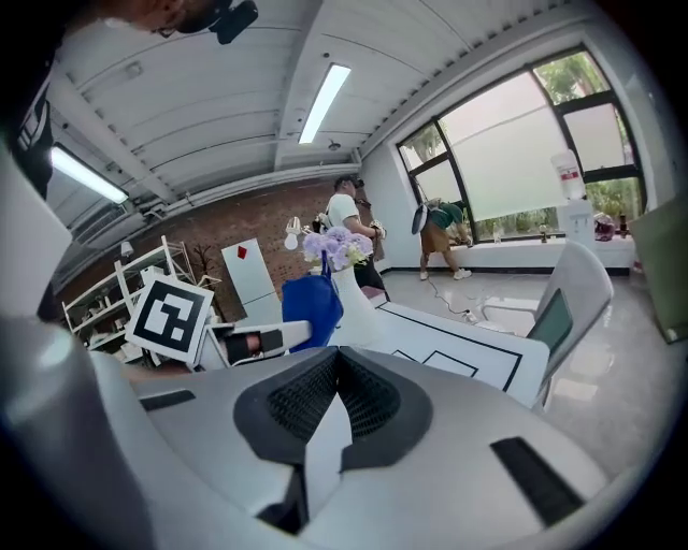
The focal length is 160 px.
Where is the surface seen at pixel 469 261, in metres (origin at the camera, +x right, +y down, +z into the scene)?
(1.993, -0.130, 2.167)

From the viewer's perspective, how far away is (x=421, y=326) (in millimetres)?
388

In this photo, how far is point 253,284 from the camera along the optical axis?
2194 millimetres

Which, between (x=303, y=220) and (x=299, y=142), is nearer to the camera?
(x=299, y=142)

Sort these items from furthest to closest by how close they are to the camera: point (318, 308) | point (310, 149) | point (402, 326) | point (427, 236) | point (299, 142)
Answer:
point (310, 149) > point (427, 236) > point (299, 142) > point (402, 326) > point (318, 308)

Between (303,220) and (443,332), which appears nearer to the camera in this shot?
(443,332)

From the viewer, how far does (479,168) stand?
1711 millimetres

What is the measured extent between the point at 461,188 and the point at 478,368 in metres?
2.874

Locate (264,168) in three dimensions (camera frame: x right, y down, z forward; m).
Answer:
(-1.457, -1.934, 2.627)

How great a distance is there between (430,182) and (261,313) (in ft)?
11.780

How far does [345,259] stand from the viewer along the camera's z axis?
326 millimetres

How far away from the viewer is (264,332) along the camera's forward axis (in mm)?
152

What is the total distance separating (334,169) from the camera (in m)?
2.967

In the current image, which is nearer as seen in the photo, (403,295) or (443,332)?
(443,332)

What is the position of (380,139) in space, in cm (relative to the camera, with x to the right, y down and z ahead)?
(71.5, -245.5, 252.8)

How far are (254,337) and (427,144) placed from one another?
343.7 cm

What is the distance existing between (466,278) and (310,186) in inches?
129.01

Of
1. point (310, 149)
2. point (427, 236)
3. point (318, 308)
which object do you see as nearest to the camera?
point (318, 308)

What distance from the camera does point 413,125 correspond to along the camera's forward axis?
205.3 cm

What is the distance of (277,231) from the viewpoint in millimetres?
2886

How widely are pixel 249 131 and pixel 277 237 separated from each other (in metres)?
1.802

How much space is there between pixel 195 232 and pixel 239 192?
1065 mm

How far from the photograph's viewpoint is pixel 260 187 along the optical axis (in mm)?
2595
